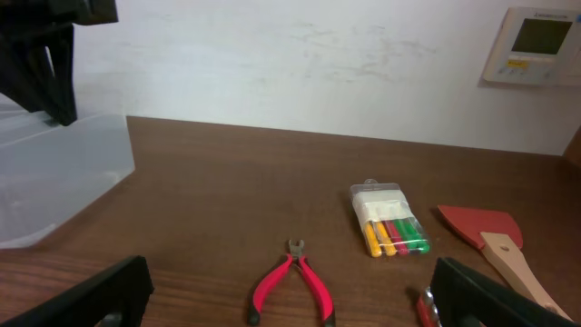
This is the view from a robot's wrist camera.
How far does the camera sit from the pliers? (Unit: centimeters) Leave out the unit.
31
